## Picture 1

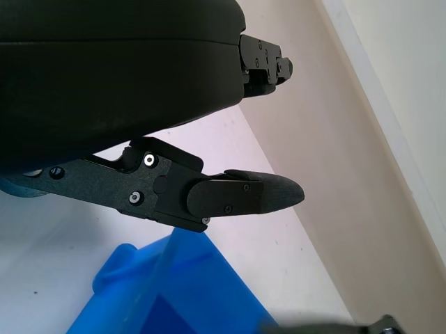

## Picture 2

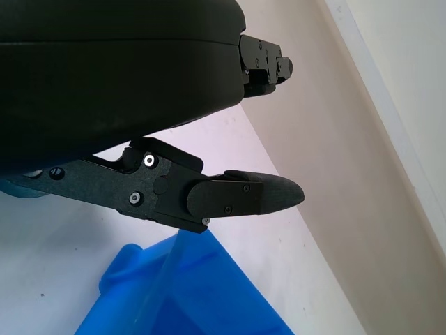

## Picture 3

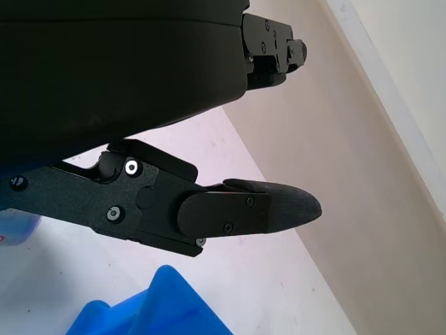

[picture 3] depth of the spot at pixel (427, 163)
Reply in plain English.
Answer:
The depth of the spot at pixel (427, 163) is 21.2 inches.
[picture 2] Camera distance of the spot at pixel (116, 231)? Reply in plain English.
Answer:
In camera coordinates, the spot at pixel (116, 231) has a depth of 8.3 inches.
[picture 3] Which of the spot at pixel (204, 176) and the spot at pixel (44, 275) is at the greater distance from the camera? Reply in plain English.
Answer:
From the camera's viewpoint, the farther of the spot at pixel (204, 176) and the spot at pixel (44, 275) is the spot at pixel (204, 176).
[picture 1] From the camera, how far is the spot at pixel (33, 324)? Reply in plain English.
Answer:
The distance from the camera to the spot at pixel (33, 324) comes out to 6.1 inches.
